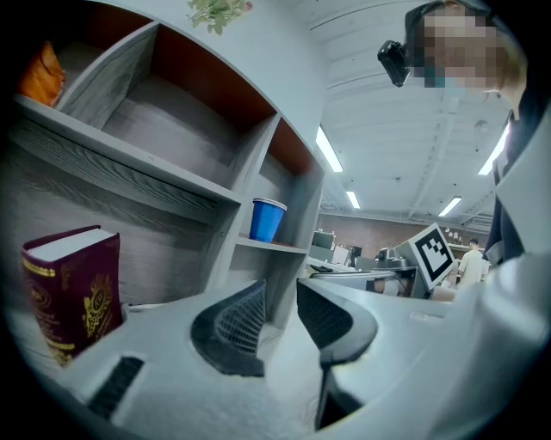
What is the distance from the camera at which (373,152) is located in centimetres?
197.8

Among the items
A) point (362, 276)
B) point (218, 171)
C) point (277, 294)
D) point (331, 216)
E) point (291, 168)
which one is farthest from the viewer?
point (331, 216)

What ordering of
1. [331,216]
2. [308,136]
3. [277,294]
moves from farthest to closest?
[331,216] → [308,136] → [277,294]

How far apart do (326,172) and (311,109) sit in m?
0.442

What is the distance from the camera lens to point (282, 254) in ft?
1.449

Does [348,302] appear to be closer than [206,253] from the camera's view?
Yes

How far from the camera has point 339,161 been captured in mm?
2021

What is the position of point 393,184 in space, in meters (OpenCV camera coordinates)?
(2.880, -0.880, 2.536)

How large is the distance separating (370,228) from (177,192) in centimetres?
558.0

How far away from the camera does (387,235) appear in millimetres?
3935

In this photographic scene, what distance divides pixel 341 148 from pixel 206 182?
2.778 metres

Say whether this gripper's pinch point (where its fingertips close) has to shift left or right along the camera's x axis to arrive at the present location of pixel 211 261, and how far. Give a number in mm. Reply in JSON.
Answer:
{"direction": "left", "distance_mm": 135}

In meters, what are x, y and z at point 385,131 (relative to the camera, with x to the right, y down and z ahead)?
(1.684, -1.394, 1.449)

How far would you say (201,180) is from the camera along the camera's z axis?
0.518 ft

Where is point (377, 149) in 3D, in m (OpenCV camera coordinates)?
(1.819, -1.292, 1.856)

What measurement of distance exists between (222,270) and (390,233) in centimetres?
563.4

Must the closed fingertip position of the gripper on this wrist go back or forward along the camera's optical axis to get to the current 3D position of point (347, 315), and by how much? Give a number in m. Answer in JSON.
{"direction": "back", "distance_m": 0.059}

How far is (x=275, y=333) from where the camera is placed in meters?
0.332

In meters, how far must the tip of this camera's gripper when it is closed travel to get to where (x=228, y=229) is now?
0.141

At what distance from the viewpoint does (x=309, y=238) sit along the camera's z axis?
0.402 m

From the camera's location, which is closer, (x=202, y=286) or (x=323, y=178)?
(x=202, y=286)

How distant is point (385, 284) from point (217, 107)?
458 mm

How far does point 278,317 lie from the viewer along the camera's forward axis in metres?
0.379

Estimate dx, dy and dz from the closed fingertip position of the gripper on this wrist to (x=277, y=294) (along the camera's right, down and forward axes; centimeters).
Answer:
(-0.8, 20.4, 30.0)

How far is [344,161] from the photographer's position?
8.346 ft

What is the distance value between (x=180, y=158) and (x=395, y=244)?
18.752ft

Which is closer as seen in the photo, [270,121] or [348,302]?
[348,302]
